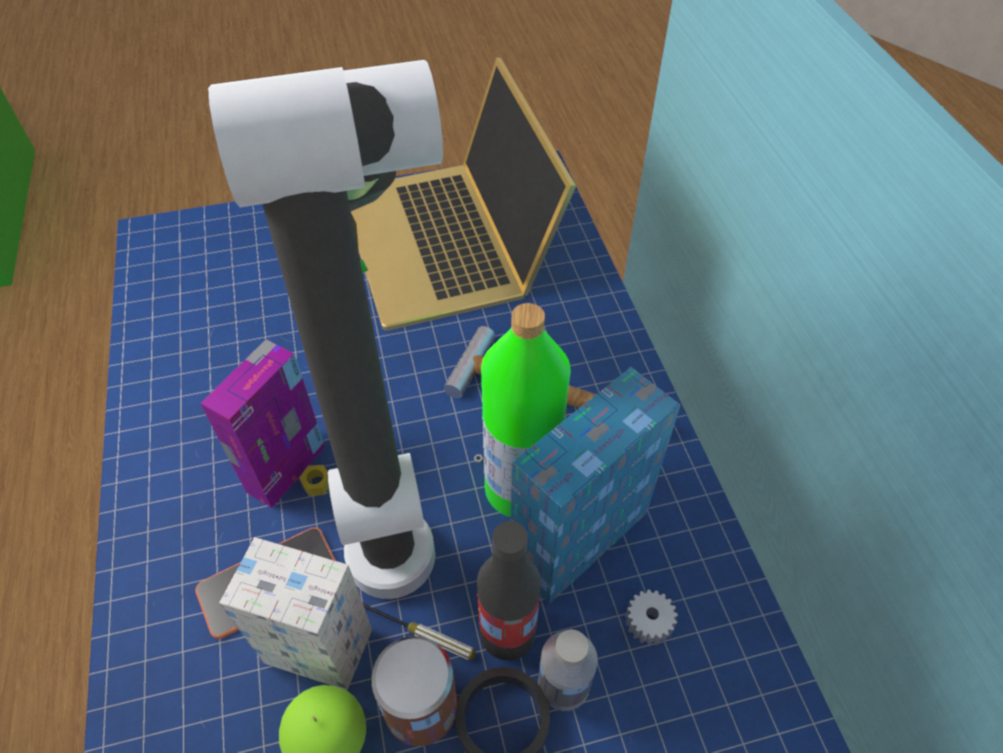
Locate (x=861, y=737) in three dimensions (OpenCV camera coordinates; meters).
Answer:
(0.500, 0.502, 1.093)

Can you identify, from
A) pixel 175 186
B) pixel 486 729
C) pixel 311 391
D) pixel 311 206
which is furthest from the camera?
pixel 175 186

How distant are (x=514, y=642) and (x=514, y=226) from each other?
2.005 ft

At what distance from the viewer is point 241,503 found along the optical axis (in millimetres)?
947

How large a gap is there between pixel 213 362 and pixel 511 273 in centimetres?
44.1

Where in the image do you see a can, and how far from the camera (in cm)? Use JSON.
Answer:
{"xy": [415, 690], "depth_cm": 70.8}

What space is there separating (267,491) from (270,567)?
0.21m

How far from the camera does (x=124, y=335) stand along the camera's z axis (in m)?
1.11

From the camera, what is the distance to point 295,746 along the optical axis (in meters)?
0.72

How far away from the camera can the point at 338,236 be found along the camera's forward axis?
0.55m

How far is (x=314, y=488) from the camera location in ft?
3.09

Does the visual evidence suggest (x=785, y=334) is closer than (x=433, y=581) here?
No

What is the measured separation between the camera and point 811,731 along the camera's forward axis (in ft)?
2.60

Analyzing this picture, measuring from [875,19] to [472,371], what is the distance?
9.675ft

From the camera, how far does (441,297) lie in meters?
1.14

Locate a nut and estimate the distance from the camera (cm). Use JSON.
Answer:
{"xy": [312, 474], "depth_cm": 96.2}

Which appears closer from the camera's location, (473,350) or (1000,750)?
(1000,750)

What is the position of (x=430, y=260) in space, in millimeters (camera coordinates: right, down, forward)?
(-106, -174, 1183)

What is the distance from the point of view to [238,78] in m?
2.98
